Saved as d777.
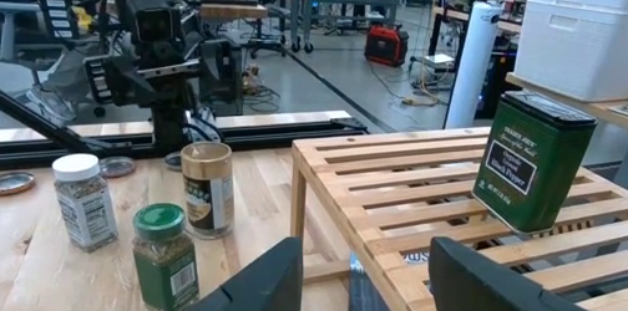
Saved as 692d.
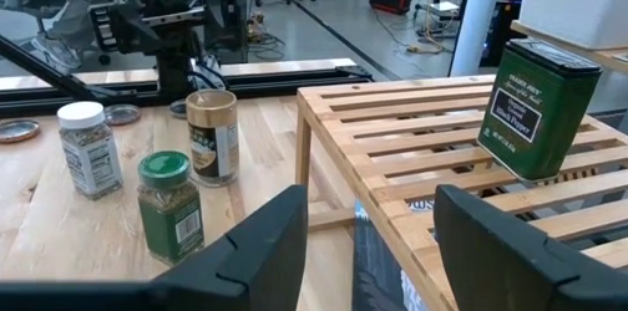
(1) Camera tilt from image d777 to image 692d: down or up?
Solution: Down.
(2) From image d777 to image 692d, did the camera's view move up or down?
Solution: Down.
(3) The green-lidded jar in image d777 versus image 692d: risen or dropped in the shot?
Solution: Dropped.
